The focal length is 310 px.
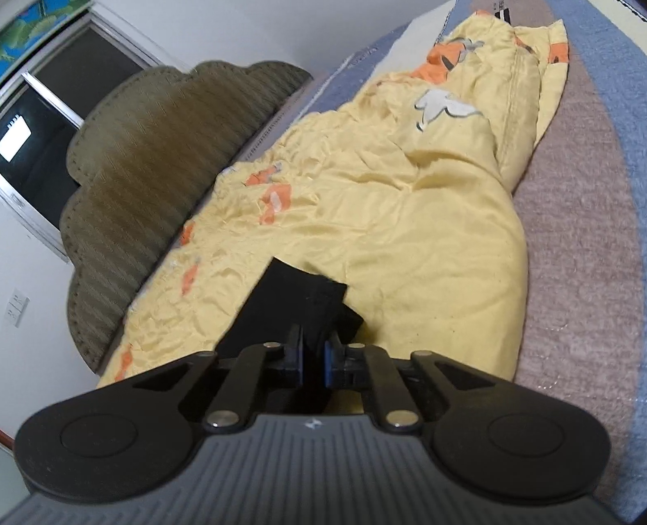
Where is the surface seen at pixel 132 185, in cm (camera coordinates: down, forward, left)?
(-36.6, 120.5, 90.7)

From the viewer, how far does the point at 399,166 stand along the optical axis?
233 millimetres

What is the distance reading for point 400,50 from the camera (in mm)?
636

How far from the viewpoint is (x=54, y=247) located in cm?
102.2

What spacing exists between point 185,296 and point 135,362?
0.176 metres

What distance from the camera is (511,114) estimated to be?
18.6 cm

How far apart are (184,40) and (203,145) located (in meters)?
0.766

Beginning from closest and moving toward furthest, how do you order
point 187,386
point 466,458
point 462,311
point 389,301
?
point 466,458
point 187,386
point 462,311
point 389,301

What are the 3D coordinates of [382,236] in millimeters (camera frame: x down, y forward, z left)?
(-17, 202, -40)

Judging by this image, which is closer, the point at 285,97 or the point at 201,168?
the point at 201,168

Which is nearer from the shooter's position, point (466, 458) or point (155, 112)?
point (466, 458)

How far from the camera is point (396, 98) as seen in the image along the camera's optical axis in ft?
0.936

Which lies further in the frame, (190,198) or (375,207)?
(190,198)

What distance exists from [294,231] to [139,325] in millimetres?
498

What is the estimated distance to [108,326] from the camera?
1.138 metres

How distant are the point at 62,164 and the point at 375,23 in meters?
1.850

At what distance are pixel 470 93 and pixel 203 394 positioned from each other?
0.304 meters

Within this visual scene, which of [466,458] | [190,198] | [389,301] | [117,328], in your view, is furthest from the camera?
[190,198]

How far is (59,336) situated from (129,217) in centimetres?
69.8

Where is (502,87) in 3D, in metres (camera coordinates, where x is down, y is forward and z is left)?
(-0.153, 0.200, -0.160)

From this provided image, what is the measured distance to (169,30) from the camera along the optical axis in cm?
125.0

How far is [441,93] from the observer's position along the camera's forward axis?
220mm

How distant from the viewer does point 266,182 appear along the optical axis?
1.614 ft
